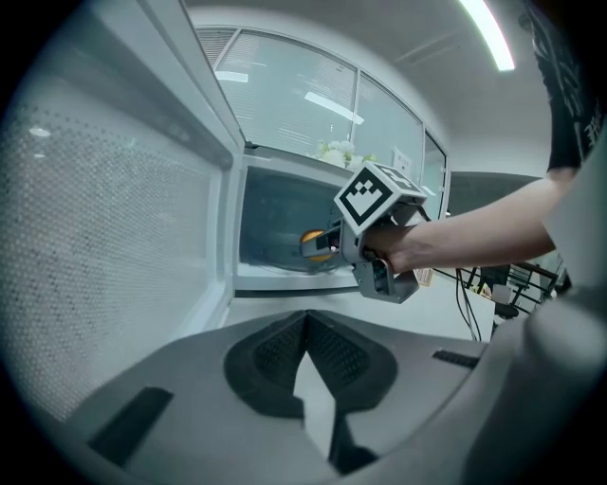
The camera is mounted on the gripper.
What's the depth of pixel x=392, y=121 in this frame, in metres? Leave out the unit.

1.029

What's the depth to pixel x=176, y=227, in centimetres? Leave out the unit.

7.9

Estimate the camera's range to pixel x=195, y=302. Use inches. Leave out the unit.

4.4

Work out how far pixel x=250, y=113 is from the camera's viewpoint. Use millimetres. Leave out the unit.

666

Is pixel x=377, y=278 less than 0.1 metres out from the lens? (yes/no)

No.

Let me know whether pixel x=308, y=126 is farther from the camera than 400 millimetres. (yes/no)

Yes.

